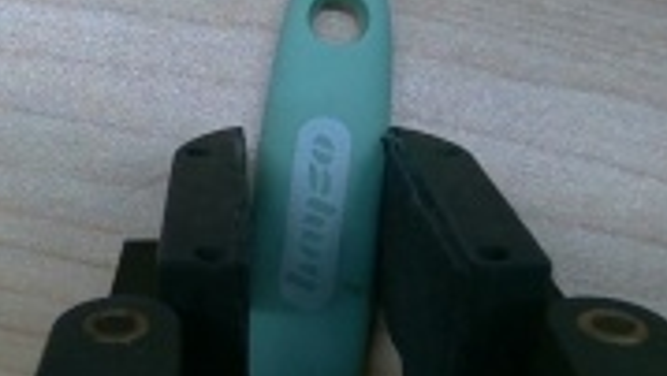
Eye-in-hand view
What's the 3D distance the mint-green utensil handle at (340, 53) to the surface at (83, 165)? Give it in centimeters. No need to be exact. Leave out the unit.
Answer:
4
Estimate how far from the lens the mint-green utensil handle at (340, 53) is. Give it in centimeters. No need to be exact. Leave out the unit.
Answer:
9
How much distance separates the camera from the surface at (530, 147)? Give it in centimeters. No need to be exact. Leave out the unit.
Answer:
12
Which one is deeper in the image, the surface at (571, 359) or the surface at (83, 165)?
Answer:
surface at (83, 165)
What's the depth to the surface at (158, 150)? Give it in centimeters. No need to be exact. Leave out the unit.
Answer:
11
Is the separation between the surface at (344, 154) and the camera under 14 cm?
Answer:
Yes
What's the z-distance of the surface at (24, 240) from the camera? Give it in centimeters. No need to be exact. Leave out the unit.
Answer:
11
